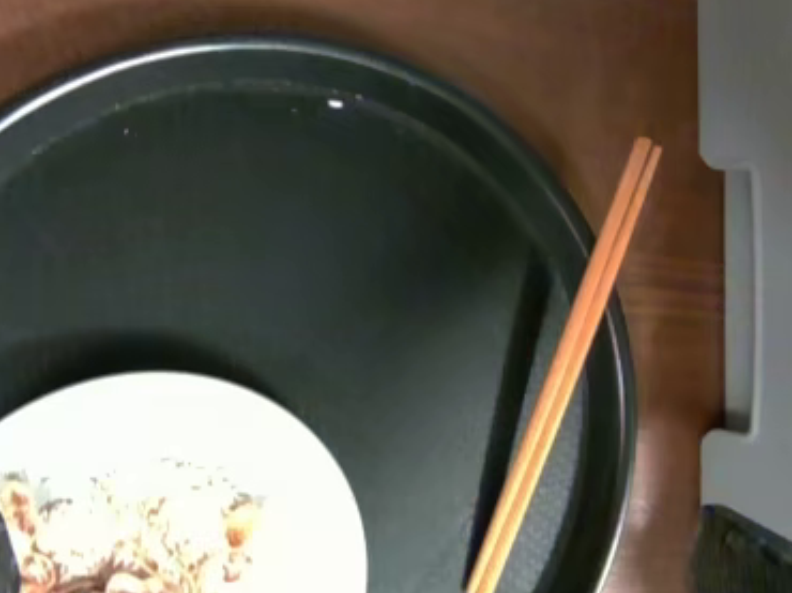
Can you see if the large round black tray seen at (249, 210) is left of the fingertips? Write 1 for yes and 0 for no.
1
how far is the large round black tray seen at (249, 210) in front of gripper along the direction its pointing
Approximately 21.5cm
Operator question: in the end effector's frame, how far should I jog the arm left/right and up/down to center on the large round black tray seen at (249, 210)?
4.6cm to the left, then 2.5cm down
